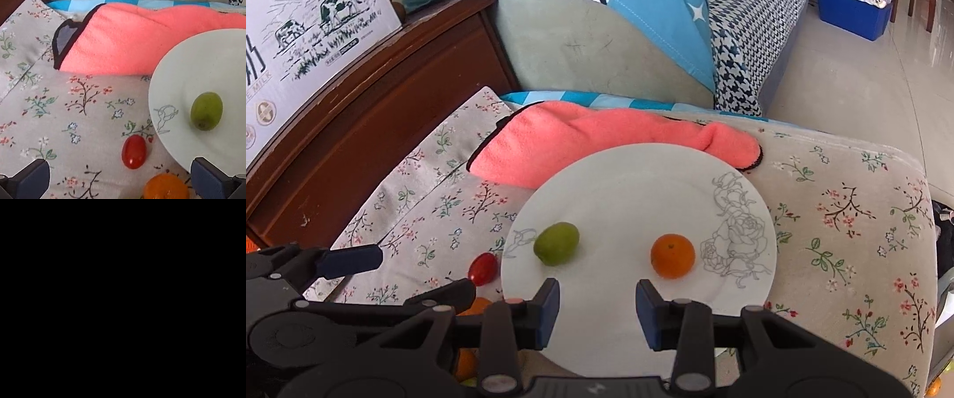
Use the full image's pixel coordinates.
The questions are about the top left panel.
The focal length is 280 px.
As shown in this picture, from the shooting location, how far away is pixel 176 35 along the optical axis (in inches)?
11.95

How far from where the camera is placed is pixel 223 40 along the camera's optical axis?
0.29 meters

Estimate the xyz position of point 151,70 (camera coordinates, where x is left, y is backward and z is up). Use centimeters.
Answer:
(-2.9, -28.8, 3.0)

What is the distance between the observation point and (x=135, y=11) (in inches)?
13.97

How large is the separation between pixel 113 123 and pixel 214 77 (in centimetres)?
11.3

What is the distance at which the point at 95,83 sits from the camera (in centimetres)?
29.8

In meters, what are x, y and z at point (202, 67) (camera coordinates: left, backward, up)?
(-0.083, -0.279, 0.033)

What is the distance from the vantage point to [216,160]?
208mm

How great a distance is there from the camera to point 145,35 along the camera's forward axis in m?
0.30

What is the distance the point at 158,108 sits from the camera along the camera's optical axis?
0.24 m

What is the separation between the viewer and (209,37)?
298 mm

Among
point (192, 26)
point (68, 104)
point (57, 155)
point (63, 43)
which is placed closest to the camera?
point (57, 155)

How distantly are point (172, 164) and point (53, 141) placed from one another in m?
0.11

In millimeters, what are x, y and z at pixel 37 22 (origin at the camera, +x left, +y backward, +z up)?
(125, -379, 112)

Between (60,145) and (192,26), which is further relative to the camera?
(192,26)

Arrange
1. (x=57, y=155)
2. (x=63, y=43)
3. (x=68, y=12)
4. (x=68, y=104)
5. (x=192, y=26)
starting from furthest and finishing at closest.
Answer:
(x=68, y=12) → (x=63, y=43) → (x=192, y=26) → (x=68, y=104) → (x=57, y=155)

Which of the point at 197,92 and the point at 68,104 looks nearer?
the point at 197,92

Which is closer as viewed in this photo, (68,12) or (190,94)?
(190,94)

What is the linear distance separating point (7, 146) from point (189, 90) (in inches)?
7.41

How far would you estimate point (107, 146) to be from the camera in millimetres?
243

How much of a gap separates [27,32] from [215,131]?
0.28 metres

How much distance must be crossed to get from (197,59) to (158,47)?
4.4cm

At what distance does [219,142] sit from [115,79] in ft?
0.43
